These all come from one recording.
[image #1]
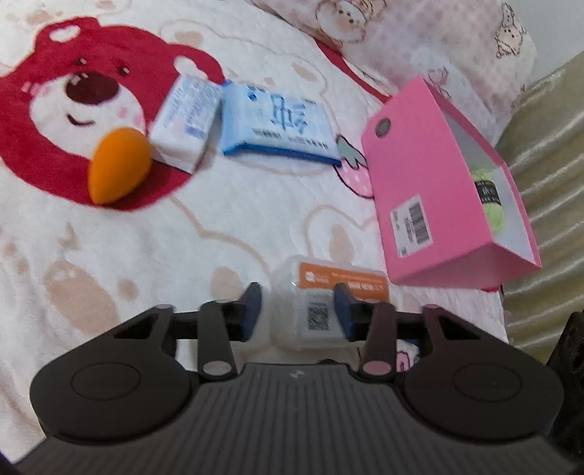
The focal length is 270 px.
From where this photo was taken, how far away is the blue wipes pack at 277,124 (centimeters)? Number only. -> 23.1
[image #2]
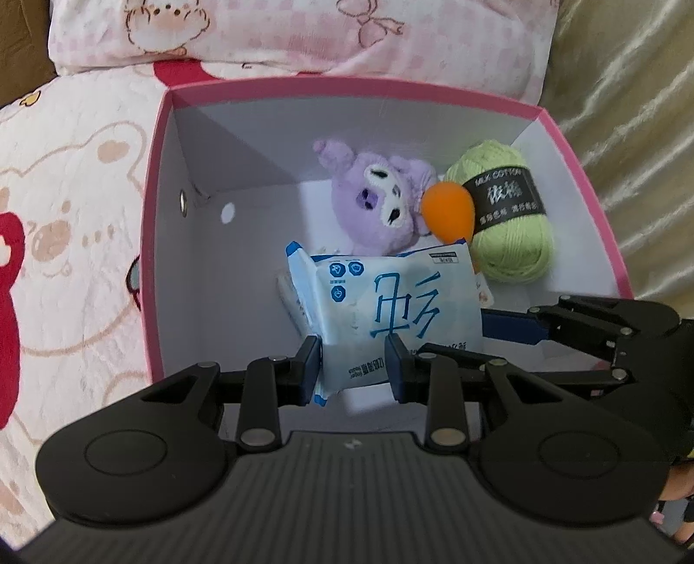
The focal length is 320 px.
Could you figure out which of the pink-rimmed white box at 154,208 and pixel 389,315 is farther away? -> pixel 389,315
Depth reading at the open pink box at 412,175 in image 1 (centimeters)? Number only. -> 24.0
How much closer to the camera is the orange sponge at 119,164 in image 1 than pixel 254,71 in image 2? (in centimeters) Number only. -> 15.6
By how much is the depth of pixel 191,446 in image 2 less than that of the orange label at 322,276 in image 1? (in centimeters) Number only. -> 9.8
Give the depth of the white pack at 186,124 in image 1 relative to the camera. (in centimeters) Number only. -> 17.9
